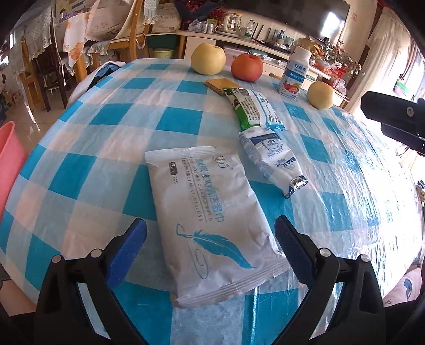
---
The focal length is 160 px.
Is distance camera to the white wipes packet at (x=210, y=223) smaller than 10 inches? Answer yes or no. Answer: yes
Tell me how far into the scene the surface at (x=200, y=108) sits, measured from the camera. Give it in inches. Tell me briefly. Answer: The depth is 9.2 inches.
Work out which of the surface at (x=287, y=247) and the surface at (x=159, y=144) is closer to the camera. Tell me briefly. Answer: The nearer one is the surface at (x=287, y=247).
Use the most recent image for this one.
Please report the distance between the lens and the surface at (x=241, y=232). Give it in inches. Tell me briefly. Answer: 4.4 inches.
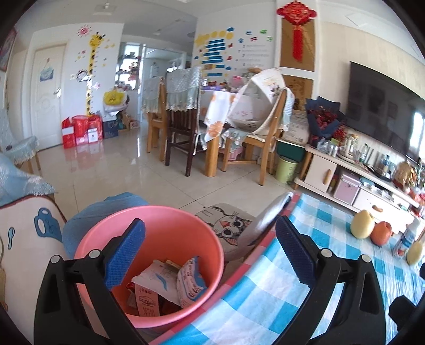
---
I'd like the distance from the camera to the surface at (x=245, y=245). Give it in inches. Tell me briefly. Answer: I'd estimate 14.2 inches.
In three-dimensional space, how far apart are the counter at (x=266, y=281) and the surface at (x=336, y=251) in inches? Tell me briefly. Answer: It's about 8.1 inches.
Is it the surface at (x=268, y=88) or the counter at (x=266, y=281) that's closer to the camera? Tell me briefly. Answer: The counter at (x=266, y=281) is nearer the lens.
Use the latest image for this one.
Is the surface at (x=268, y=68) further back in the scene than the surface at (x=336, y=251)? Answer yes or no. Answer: yes
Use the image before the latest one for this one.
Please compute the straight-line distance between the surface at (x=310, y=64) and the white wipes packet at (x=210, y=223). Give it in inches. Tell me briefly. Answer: 65.9 inches
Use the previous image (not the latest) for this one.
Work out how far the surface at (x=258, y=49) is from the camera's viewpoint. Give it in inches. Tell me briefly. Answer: It's 42.1 inches away.
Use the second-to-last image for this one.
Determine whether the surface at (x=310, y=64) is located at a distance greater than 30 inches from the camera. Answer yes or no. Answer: yes
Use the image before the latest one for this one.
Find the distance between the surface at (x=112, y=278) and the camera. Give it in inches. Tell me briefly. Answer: 2.2 inches.
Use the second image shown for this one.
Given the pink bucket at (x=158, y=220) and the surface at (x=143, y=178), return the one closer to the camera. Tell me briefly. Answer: Should be the pink bucket at (x=158, y=220).
